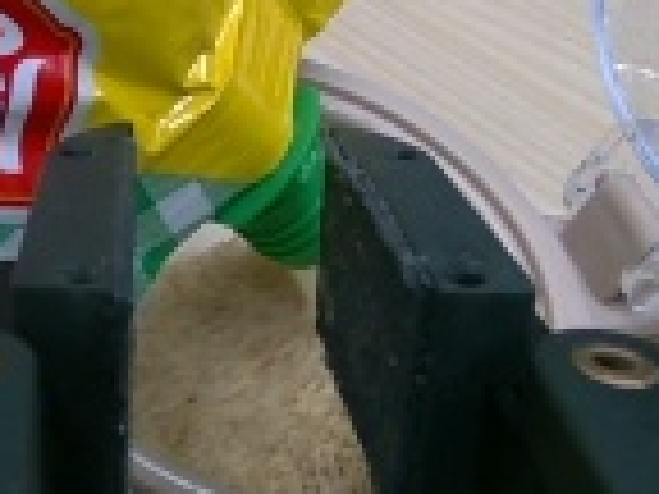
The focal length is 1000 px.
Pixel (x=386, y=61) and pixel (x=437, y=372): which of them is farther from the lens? pixel (x=386, y=61)
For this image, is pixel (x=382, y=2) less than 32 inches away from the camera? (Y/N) Y
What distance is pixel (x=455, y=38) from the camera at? 12.9 inches
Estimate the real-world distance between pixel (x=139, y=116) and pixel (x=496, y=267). 2.3 inches
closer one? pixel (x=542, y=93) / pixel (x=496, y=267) pixel (x=496, y=267)
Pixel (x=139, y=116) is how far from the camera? 4.9 inches
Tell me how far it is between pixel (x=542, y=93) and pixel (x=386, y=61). 1.9 inches
